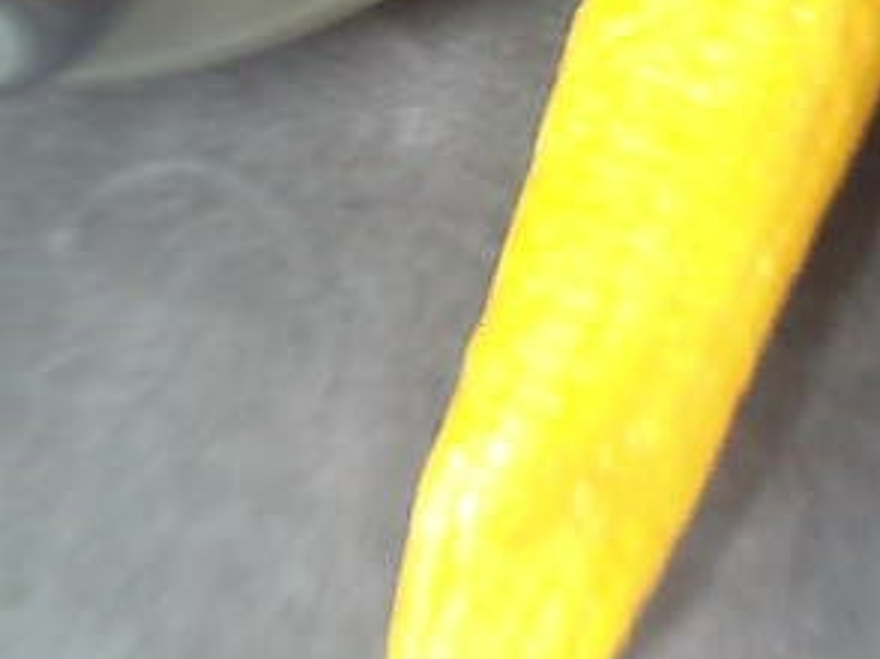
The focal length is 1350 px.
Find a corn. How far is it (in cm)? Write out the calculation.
Position in the image: (737, 28)
Edge pixels: (500, 260), (758, 346)
Span in the image = √((758 − 500)² + (346 − 260)²) = 272 px
Physical span ≈ 3.6 cm
Distance = focal length × physical span ÷ span in the image = 1350 × 3.6 ÷ 272 = 17.9 cm
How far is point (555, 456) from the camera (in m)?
0.173
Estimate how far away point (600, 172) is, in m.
0.172
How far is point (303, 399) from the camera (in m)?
0.221
